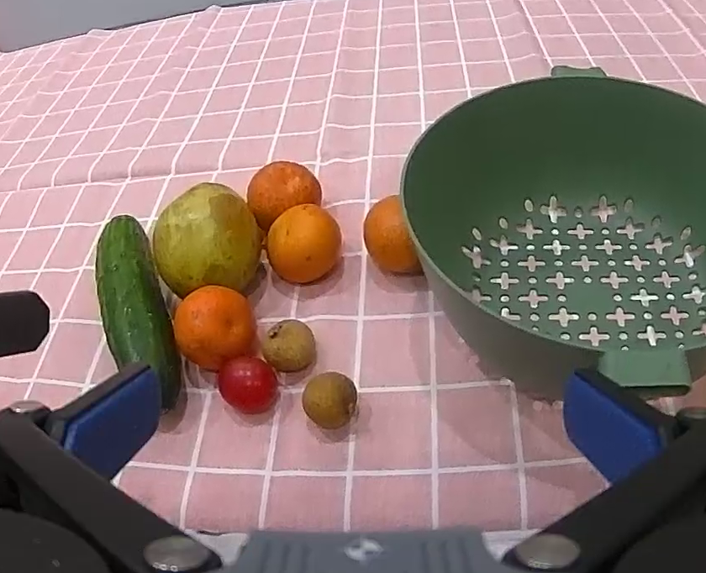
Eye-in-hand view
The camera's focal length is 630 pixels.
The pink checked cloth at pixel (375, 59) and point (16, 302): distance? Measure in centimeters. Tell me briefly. That's roughly 45.3 cm.
